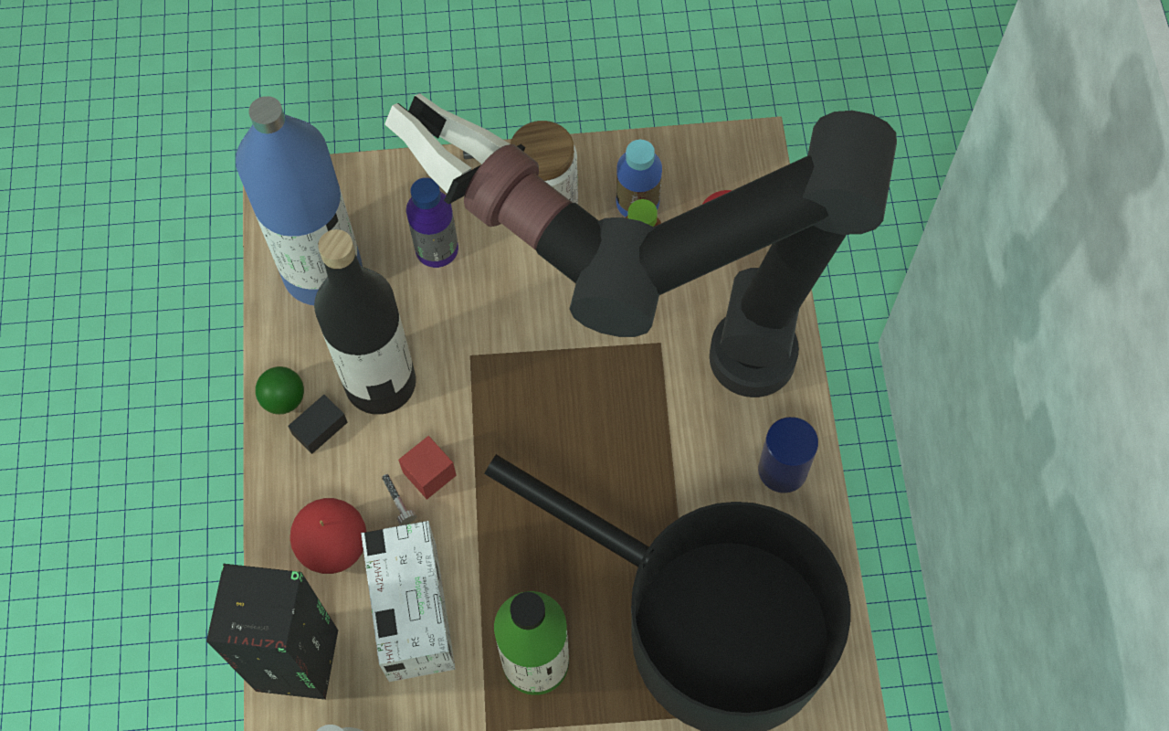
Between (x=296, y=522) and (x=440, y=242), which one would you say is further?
(x=440, y=242)

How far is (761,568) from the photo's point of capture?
1.502 m

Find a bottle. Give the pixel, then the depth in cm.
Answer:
(431, 224), 156.6 cm

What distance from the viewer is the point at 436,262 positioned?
163.8 centimetres

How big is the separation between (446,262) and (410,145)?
0.366m

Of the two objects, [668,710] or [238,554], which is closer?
[668,710]

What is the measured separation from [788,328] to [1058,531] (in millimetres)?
391

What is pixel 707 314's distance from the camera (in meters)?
1.623

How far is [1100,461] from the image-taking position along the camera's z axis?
4.809ft

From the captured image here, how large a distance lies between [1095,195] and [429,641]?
0.751 meters

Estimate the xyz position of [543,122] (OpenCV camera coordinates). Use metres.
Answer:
(-0.043, -0.254, 1.577)

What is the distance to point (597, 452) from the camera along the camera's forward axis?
5.112 ft

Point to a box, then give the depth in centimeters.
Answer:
(273, 630), 127.7 centimeters

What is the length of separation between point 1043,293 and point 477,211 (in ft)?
2.153

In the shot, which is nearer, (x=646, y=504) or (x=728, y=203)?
(x=728, y=203)

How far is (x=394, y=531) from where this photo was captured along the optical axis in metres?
1.446

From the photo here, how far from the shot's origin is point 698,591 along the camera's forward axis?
1493mm

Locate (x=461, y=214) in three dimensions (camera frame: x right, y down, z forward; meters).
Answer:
(-0.137, -0.168, 1.675)

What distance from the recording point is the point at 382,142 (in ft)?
8.282
